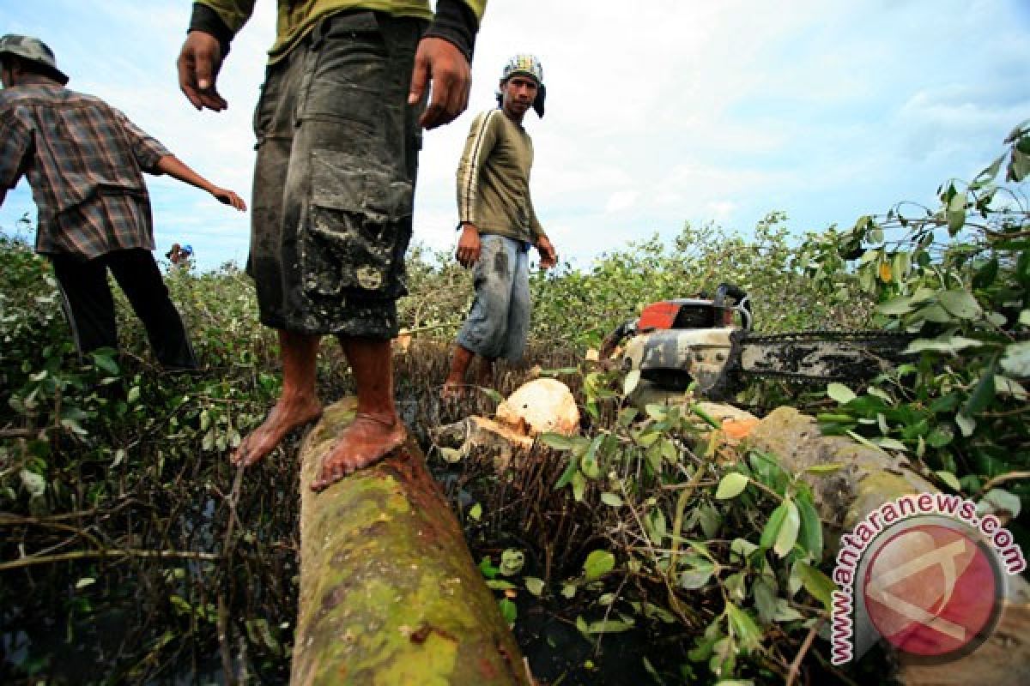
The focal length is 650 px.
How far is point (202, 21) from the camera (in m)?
1.459
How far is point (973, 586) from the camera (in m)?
0.897
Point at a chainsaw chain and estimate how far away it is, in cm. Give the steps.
Location: (813, 335)
Opposite edges: (730, 358), (916, 338)
Size in the image = √((916 - 730)² + (358 - 338)²) = 187 px
Actual size ≈ 48.0 cm
Depth = focal length · actual size / size in the image = 650 · 48.0 / 187 = 166.8 cm
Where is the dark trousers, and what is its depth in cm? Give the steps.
Location: (139, 294)
Opposite edges: (47, 256), (196, 358)
Size in the image = √((196 - 47)² + (358 - 256)²) = 181 px
Actual size ≈ 60.6 cm
Depth = focal length · actual size / size in the image = 650 · 60.6 / 181 = 217.6 cm
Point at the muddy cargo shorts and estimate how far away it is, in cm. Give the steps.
Location: (336, 178)
Opposite edges: (318, 333), (355, 11)
Size in the image = √((355 - 318)² + (333 - 11)²) = 324 px
Actual size ≈ 63.2 cm
Depth = focal length · actual size / size in the image = 650 · 63.2 / 324 = 126.8 cm
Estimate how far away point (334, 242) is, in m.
1.221
